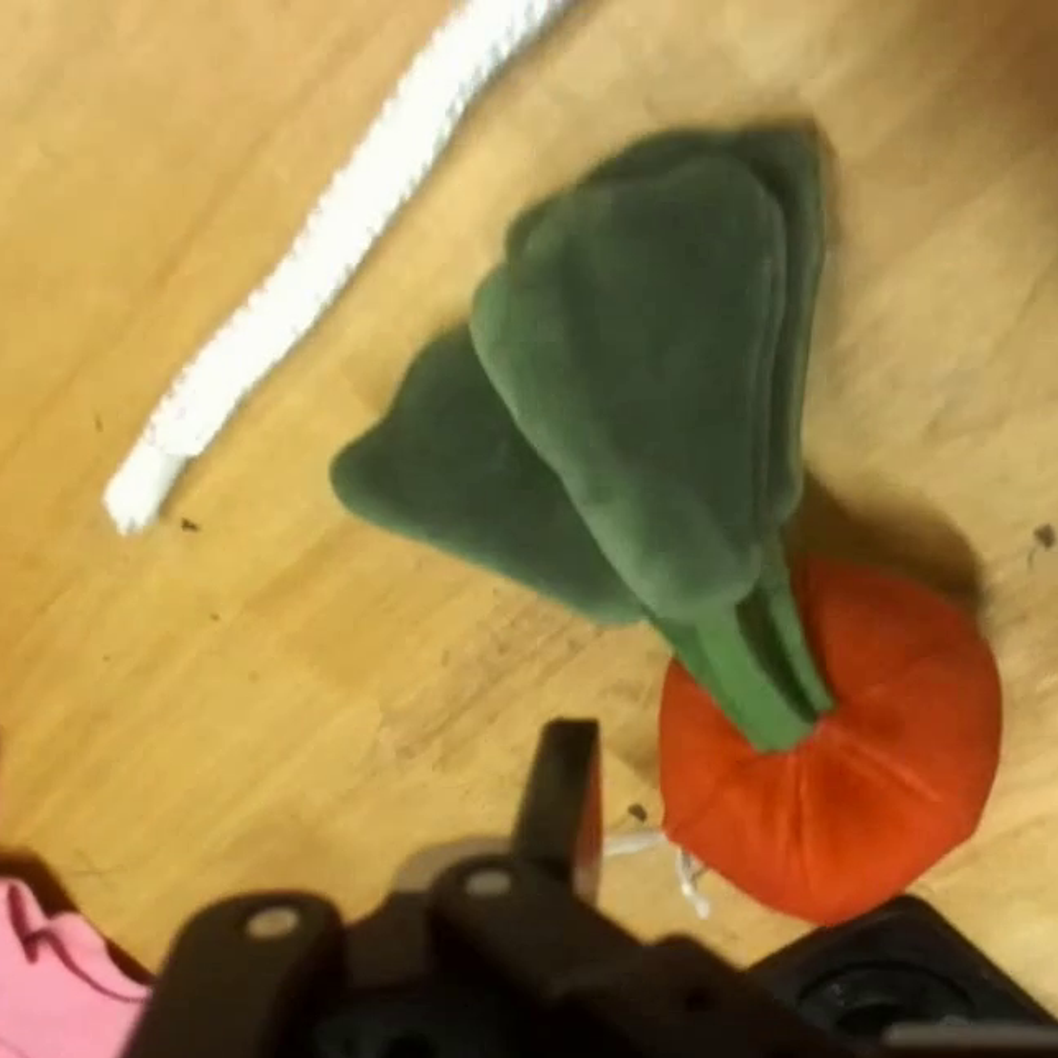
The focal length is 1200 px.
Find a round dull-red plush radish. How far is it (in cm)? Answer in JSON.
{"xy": [822, 823], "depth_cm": 26.2}
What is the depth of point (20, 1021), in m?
0.40
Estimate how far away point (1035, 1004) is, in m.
0.38
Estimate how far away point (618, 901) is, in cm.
37.0
